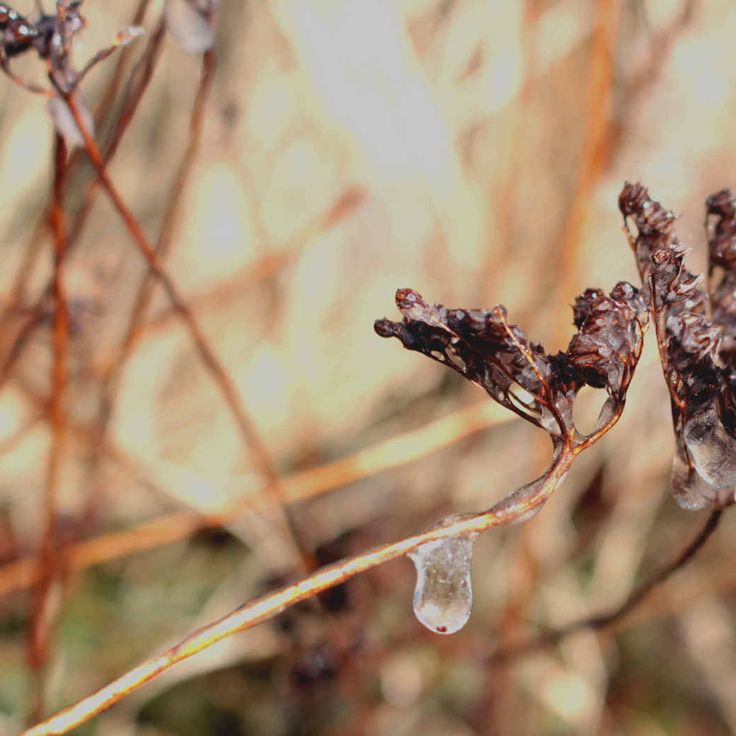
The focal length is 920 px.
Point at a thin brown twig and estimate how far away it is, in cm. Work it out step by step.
Position in the image: (57, 442)
Edges: (36, 719), (61, 136)
Apparent size = sqrt((61 - 36)^2 + (719 - 136)^2) = 584 px
True size ≈ 6.5 cm
Depth = focal length * true size / apparent size = 920 * 6.5 / 584 = 10.2 cm
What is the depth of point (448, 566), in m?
0.073
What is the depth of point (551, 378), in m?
0.068
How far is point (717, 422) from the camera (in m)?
0.071
